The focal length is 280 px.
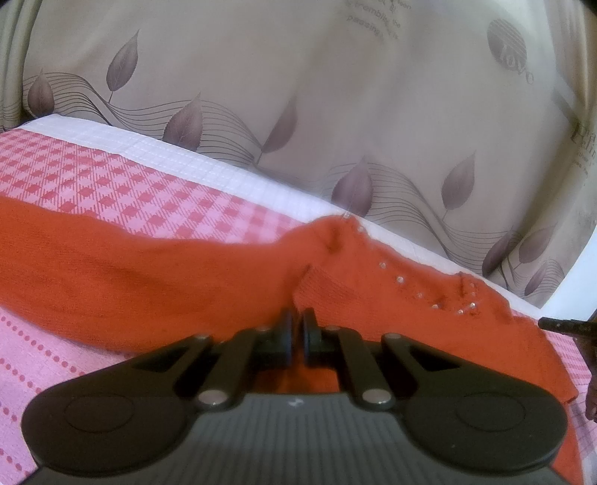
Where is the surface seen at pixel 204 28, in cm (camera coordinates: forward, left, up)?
(24.1, 11.4, 26.4)

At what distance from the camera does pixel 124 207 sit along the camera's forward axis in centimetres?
18.4

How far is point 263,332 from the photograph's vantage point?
0.095m

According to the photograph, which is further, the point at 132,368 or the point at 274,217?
the point at 274,217

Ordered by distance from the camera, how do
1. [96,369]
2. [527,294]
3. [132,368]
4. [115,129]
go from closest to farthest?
1. [132,368]
2. [96,369]
3. [115,129]
4. [527,294]

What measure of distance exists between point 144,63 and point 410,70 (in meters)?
0.339

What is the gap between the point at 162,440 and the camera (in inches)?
1.60

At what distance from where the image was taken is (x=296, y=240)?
0.678 feet

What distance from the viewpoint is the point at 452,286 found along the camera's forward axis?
10.93 inches

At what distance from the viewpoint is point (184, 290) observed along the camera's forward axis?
12.2cm

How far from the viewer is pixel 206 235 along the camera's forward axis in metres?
0.202

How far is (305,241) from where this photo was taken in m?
0.211

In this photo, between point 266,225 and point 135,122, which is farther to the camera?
point 135,122

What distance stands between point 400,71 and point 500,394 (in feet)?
1.097

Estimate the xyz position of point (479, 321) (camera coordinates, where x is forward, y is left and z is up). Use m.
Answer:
(0.227, -0.184, -0.076)

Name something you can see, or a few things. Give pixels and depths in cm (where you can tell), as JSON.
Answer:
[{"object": "pink checked cloth", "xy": [112, 187], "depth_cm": 19.8}, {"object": "white wall strip", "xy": [575, 269]}]

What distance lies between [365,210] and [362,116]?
0.126 metres

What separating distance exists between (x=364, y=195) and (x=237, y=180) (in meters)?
0.166
